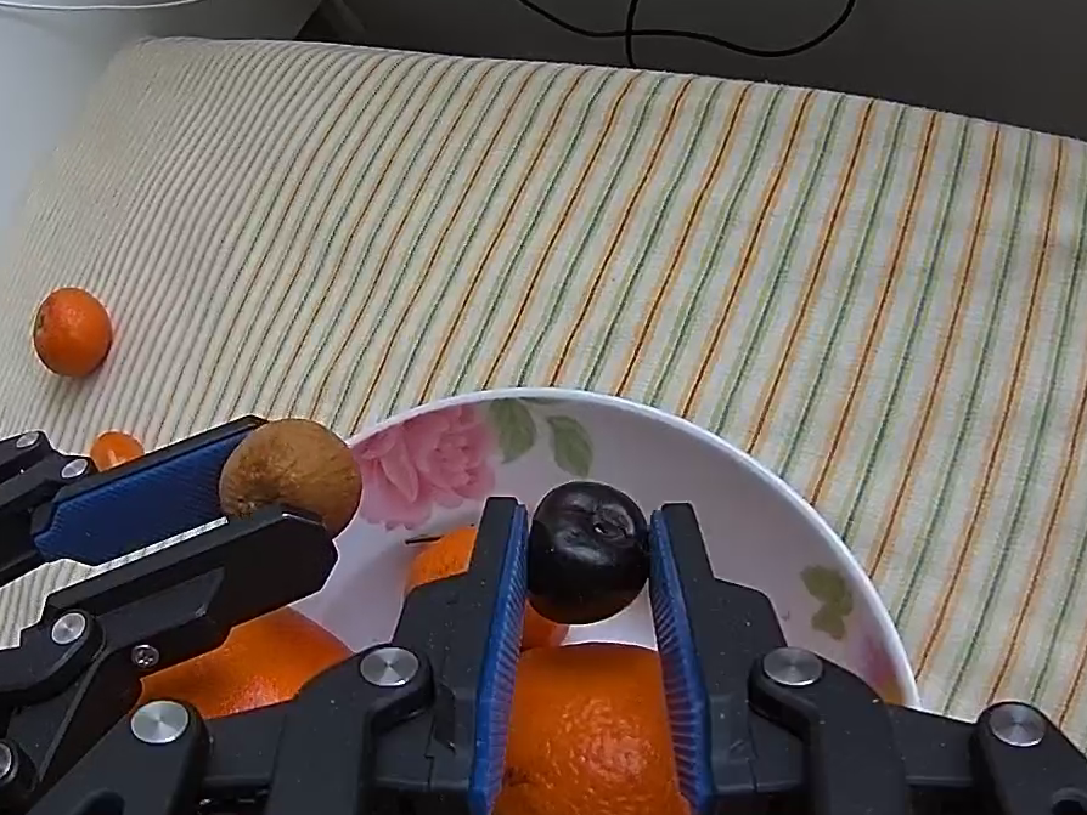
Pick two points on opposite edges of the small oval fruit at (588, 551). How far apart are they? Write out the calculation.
Physical span ~ 2.3 cm
Edge pixels: (588, 482), (588, 622)
Span in the image = 622 - 482 = 140 px
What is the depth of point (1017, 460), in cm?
15.0
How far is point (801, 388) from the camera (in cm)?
17.7
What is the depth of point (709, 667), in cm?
8.0
